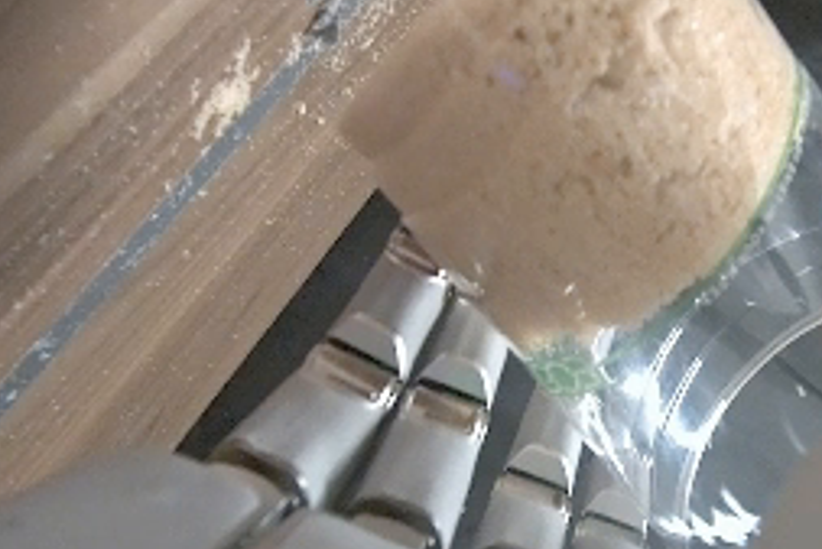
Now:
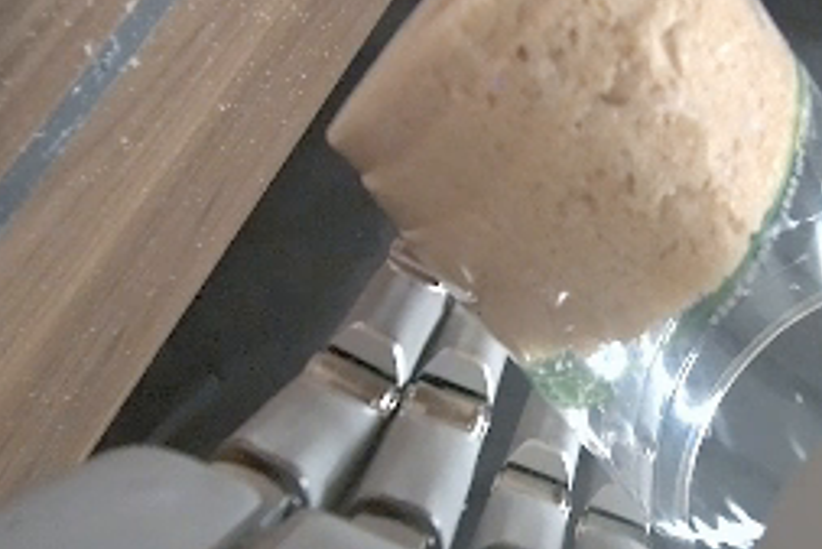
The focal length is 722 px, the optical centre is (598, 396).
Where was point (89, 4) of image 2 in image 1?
[173, 154]
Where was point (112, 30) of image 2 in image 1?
[187, 171]
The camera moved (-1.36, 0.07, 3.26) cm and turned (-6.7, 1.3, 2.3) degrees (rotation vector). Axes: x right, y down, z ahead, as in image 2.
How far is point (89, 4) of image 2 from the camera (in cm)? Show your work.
Match in image 1: (173, 154)
Lens distortion: small, but non-square pixels can throw off triangulation
Estimated depth ~ 18.6 cm
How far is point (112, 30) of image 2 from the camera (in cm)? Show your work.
Match in image 1: (187, 171)
Lens distortion: small, but non-square pixels can throw off triangulation
Estimated depth ~ 20.2 cm
